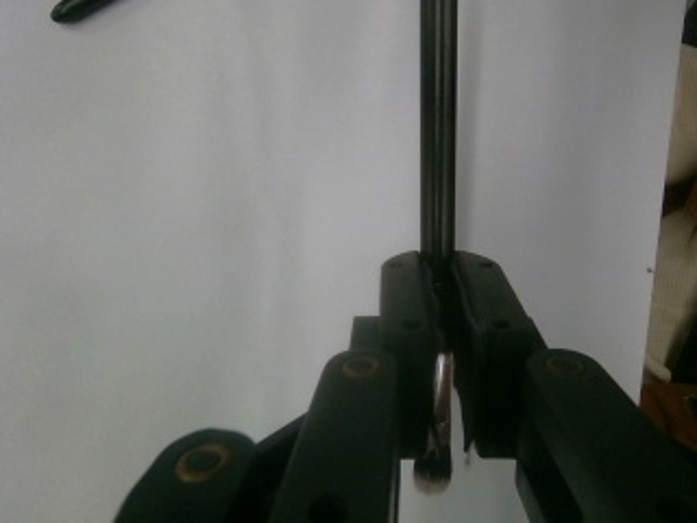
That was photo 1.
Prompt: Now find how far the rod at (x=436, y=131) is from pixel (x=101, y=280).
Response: about 6.1 inches

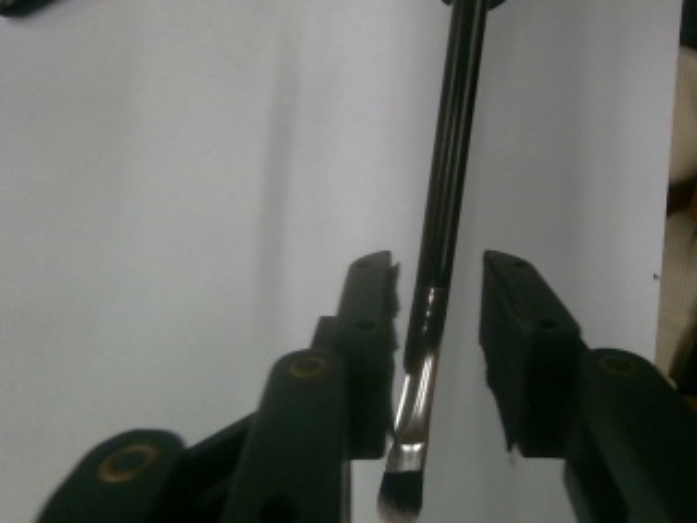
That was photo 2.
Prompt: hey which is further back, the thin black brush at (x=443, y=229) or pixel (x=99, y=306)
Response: pixel (x=99, y=306)

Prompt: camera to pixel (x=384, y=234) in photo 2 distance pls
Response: about 6.8 inches

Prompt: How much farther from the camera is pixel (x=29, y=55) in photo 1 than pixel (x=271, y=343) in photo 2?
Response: 1.1 inches

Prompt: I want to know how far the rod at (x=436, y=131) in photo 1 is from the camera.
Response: about 3.2 inches

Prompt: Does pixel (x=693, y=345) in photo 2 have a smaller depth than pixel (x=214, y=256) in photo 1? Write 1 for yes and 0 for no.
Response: 0

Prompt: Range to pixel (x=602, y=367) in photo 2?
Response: about 2.6 inches

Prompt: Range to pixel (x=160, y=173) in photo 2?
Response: about 6.9 inches

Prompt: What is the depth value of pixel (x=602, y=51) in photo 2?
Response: about 7.2 inches

